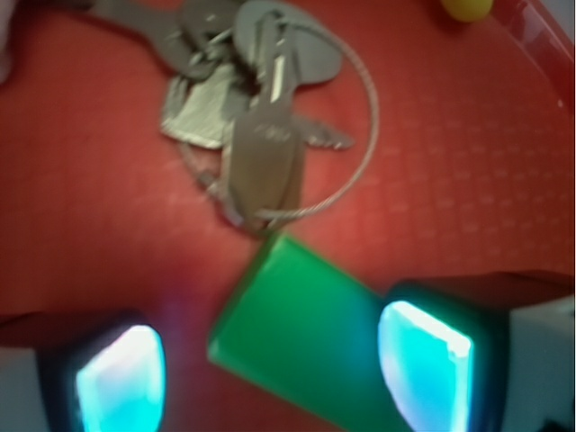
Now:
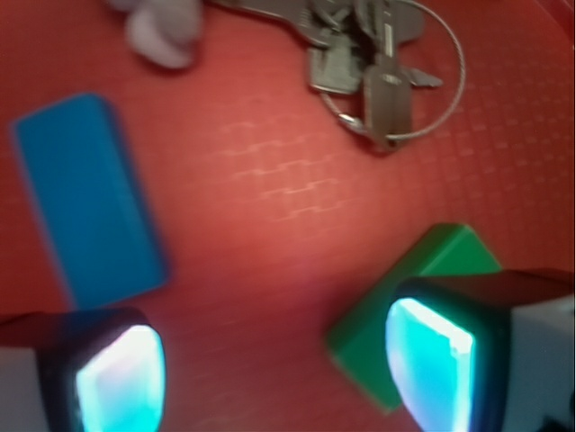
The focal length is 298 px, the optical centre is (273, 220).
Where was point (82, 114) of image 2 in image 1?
out of view
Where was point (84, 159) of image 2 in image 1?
out of view
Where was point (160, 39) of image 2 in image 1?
out of view
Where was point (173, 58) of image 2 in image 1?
out of view
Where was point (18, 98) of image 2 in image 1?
out of view
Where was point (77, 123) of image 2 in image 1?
out of view
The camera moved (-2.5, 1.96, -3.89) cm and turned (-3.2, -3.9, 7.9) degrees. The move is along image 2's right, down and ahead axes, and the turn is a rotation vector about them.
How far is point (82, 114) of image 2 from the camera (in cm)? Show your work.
In image 1: out of view, so can't triangulate
Estimated depth: about 8.3 cm
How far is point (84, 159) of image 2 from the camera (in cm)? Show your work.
In image 1: out of view, so can't triangulate
Estimated depth: about 8.4 cm
